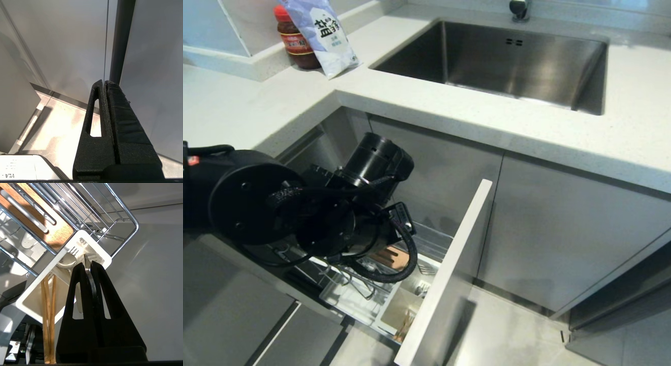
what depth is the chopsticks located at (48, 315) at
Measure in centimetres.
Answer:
24.3 centimeters.
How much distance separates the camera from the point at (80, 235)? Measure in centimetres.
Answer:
22.0 centimeters.
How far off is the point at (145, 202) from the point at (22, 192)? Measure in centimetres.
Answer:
28.4 centimeters.
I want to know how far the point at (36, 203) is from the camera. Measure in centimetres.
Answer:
22.5 centimeters.
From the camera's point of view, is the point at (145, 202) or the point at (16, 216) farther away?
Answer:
The point at (145, 202).
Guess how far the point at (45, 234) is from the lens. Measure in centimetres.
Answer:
24.0 centimeters.
